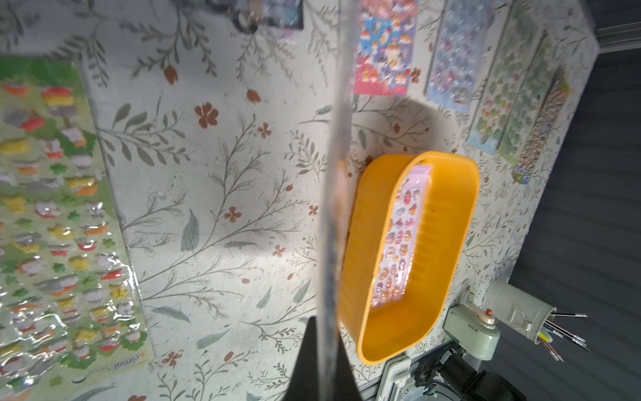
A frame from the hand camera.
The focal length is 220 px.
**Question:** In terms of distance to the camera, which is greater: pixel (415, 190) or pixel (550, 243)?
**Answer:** pixel (550, 243)

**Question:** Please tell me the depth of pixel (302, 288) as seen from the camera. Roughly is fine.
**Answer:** around 11 in

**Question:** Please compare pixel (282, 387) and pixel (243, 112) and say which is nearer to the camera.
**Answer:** pixel (243, 112)

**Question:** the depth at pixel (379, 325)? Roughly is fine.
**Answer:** around 13 in

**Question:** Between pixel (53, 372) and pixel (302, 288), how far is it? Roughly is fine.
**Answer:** around 8 in

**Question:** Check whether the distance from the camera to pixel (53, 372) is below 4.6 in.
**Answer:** nope

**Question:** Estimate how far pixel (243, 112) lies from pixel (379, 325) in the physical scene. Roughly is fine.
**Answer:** around 12 in

